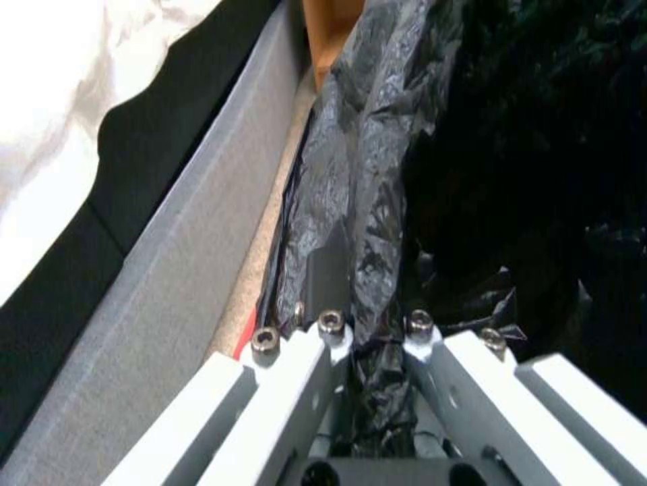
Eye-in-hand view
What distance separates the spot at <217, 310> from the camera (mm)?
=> approximately 566 millimeters
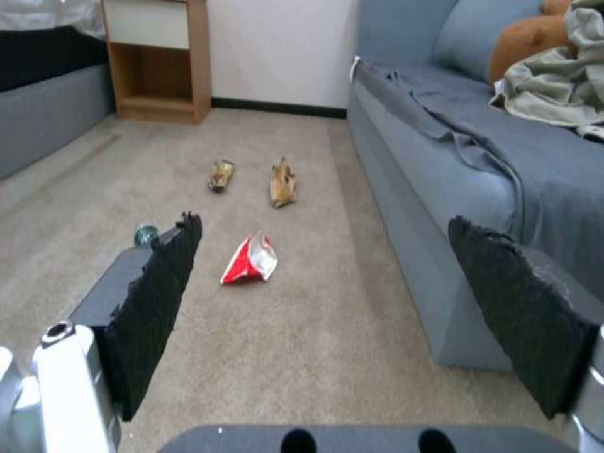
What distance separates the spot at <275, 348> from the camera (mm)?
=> approximately 582 millimeters
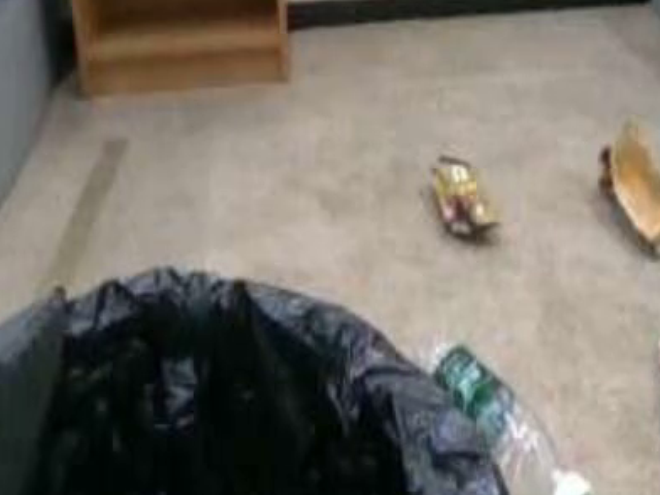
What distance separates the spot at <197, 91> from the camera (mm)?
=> approximately 1582 millimeters
